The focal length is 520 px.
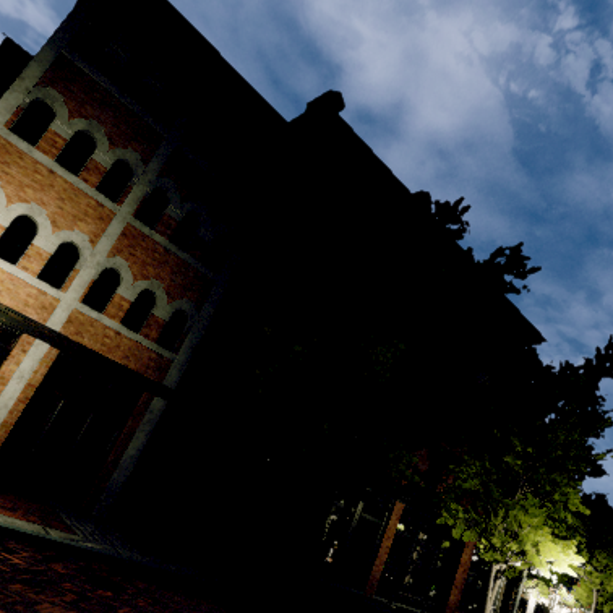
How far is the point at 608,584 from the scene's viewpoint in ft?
94.6

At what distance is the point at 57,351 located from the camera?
12514mm

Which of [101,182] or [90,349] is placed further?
[101,182]

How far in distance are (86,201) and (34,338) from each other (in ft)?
11.1

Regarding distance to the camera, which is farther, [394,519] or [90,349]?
[394,519]

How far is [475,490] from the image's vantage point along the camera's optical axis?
58.2ft

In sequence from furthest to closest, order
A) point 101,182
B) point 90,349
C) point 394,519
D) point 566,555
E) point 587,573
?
point 587,573 > point 394,519 > point 566,555 > point 101,182 > point 90,349

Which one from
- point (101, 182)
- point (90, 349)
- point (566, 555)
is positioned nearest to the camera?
point (90, 349)

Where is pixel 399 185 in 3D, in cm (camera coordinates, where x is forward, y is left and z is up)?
(1965, -361, 444)

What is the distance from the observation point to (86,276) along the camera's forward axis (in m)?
12.9

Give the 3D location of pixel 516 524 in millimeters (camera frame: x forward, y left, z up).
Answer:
(15835, -6932, -7186)

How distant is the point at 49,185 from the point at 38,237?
1.23 meters

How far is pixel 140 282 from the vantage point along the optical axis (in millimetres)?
13682

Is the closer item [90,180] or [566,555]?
[90,180]

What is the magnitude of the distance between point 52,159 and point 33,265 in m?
2.46

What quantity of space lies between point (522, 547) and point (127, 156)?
641 inches

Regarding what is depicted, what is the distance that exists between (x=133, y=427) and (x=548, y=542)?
42.0ft

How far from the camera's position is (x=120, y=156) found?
13638 millimetres

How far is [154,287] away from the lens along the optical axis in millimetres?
13868

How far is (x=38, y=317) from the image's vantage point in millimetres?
12315

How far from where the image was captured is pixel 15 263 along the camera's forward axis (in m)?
12.3

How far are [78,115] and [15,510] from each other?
28.9ft

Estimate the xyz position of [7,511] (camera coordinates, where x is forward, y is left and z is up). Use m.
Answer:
(9.36, 5.14, -3.62)
